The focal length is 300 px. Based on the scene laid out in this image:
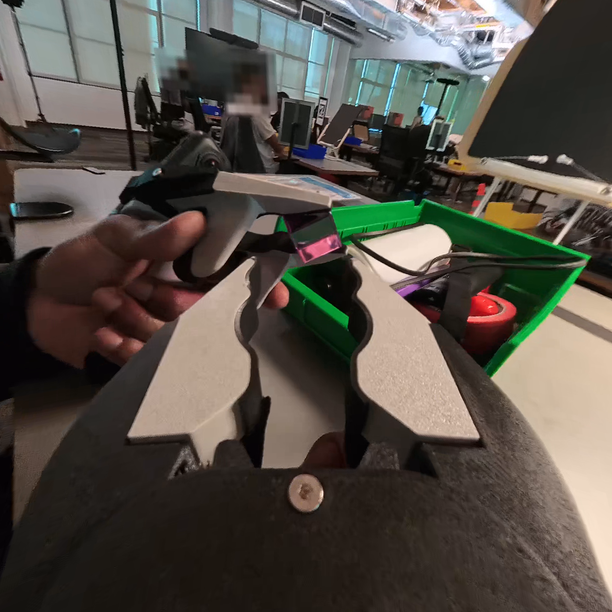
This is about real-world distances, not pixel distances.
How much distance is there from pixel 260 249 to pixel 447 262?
0.950ft

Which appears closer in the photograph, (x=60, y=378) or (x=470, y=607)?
(x=470, y=607)

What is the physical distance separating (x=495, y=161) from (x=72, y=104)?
6.592 meters

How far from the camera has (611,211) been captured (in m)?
1.686

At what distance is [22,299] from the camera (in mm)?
186

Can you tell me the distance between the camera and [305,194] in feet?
0.468

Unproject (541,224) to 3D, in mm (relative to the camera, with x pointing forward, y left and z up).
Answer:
(1880, -1531, 540)

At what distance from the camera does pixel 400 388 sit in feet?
0.248

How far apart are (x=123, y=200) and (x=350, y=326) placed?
7.15 inches

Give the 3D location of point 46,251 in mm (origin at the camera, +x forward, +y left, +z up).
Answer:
(196, 172, 38)

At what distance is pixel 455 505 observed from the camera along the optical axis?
52 mm

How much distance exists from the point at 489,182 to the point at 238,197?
5260 millimetres

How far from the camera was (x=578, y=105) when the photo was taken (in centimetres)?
44.9

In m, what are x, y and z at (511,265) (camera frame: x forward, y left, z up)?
(0.293, -0.206, 0.042)

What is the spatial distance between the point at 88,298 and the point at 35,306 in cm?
3.9

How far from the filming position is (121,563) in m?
0.045

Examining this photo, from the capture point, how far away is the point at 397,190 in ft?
13.830

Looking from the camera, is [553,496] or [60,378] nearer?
[553,496]

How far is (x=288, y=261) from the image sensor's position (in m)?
0.186

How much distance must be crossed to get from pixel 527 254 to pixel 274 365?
0.342 meters
